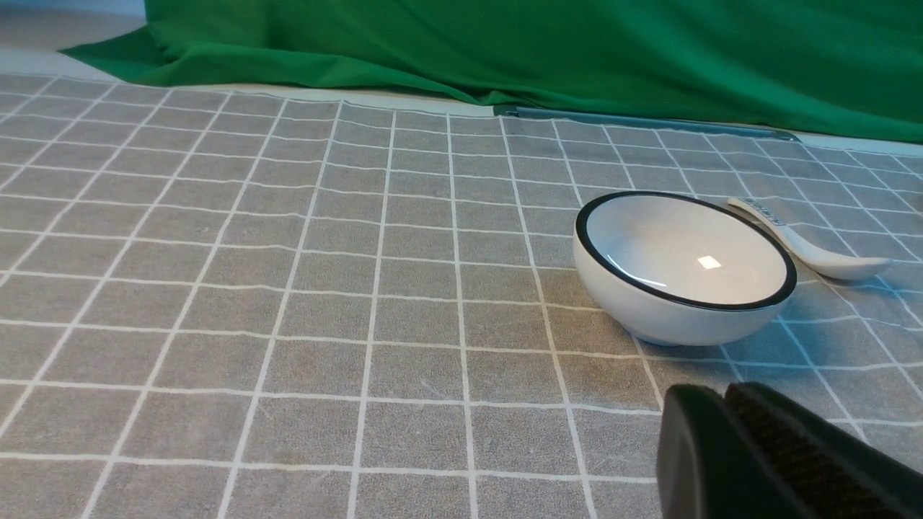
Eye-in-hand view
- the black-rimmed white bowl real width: 11.0 centimeters
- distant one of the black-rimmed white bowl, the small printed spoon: The small printed spoon
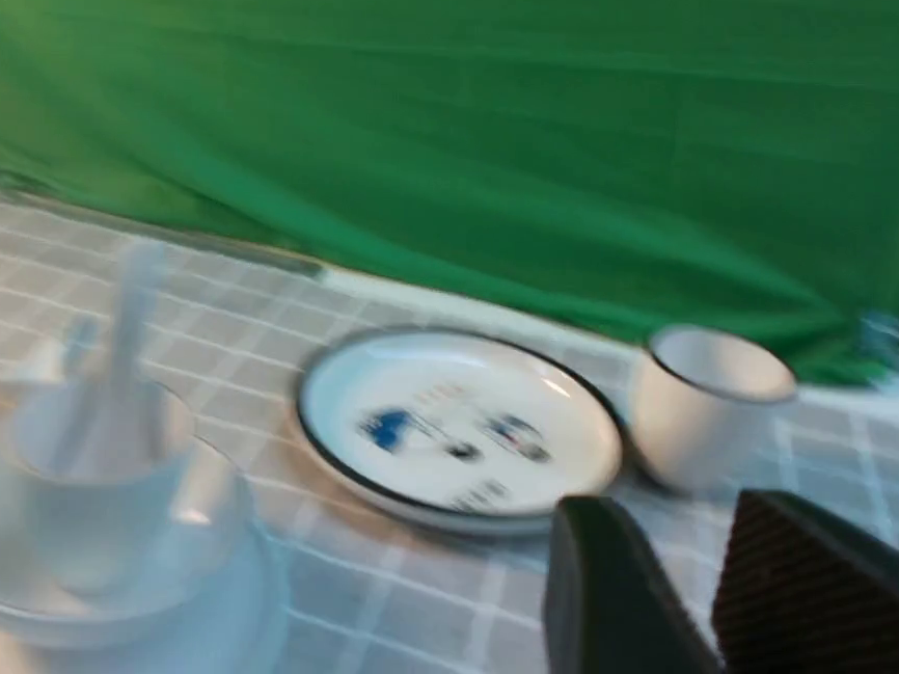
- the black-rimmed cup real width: 7.4 centimeters
